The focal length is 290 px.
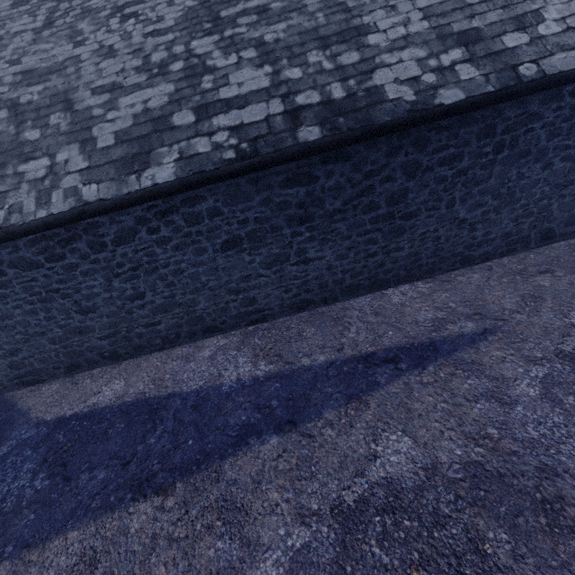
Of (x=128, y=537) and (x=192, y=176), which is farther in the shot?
(x=192, y=176)

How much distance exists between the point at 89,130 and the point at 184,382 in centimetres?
427

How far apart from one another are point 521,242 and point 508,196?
1.08 m

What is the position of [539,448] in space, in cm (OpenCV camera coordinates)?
(249, 159, 284)

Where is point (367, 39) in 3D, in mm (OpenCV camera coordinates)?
(1234, -3855, 4461)

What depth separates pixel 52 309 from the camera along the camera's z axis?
4.98m

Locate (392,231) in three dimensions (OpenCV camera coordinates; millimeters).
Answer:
(1835, -984, 5039)

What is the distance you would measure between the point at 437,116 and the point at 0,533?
25.3ft

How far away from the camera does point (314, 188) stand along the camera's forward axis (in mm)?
4508

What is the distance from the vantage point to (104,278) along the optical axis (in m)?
4.82

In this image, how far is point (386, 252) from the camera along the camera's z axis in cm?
523

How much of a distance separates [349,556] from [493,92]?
5.73m

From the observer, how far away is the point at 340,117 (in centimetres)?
411

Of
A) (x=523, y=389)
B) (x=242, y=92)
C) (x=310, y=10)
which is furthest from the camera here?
(x=310, y=10)

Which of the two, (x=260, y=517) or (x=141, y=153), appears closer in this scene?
(x=260, y=517)

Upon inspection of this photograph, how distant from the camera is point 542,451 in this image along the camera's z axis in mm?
2816

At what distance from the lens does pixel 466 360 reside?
3867mm

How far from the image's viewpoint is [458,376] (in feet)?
12.1

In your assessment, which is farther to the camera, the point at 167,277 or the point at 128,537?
the point at 167,277

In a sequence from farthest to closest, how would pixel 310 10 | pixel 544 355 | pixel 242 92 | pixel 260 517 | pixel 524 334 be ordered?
pixel 310 10 > pixel 242 92 > pixel 524 334 > pixel 544 355 > pixel 260 517

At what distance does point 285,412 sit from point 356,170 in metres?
3.71

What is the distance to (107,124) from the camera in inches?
177

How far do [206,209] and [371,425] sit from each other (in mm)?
3791
